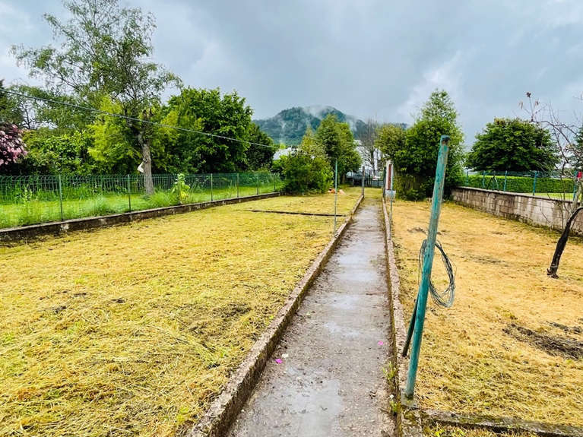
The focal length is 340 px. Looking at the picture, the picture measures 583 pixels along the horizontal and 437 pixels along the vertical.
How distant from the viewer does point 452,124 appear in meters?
28.6

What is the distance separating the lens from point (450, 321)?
12.0 ft

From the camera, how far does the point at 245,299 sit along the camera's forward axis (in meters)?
4.16

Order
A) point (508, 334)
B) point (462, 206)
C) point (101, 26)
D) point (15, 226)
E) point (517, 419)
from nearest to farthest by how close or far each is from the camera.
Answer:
point (517, 419) → point (508, 334) → point (15, 226) → point (101, 26) → point (462, 206)

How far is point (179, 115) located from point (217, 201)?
24.3ft

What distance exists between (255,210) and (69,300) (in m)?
10.0

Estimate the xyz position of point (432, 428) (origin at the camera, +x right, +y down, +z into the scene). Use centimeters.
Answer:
(89, 131, 207)

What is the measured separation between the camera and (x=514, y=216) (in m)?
12.2

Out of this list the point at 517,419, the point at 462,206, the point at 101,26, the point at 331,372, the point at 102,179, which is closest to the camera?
the point at 517,419

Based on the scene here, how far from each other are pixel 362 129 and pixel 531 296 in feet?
196

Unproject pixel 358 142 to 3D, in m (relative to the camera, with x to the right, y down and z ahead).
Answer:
(9.92, -11.13, 48.77)

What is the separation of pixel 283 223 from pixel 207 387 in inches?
325

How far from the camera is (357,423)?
2267 mm

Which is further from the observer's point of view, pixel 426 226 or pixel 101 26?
pixel 101 26

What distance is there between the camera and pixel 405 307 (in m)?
3.97

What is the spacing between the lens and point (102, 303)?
4.03 metres

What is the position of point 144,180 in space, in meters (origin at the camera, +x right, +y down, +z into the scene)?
(-5.30, -1.38, 12.37)

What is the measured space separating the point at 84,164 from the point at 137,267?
53.5ft

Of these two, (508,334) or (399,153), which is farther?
(399,153)

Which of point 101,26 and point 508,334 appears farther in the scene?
point 101,26

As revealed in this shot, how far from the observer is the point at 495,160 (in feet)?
96.7

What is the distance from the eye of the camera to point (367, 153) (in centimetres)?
4704

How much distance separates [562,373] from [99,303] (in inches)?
186
